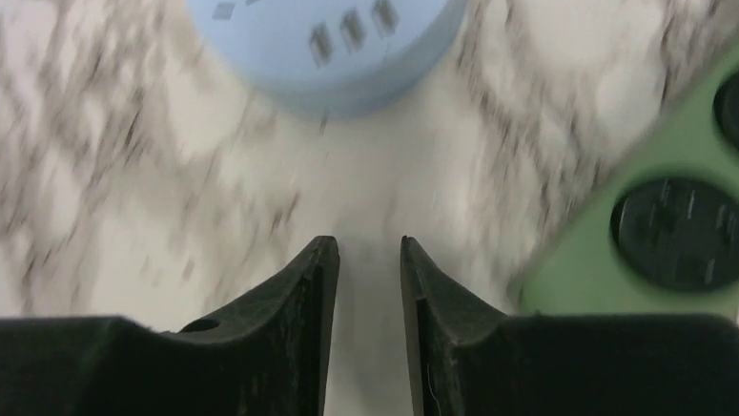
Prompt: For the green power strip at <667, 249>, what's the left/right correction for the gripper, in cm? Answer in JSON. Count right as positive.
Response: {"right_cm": 8.4}

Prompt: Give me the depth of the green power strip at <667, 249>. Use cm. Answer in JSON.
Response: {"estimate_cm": 11.4}

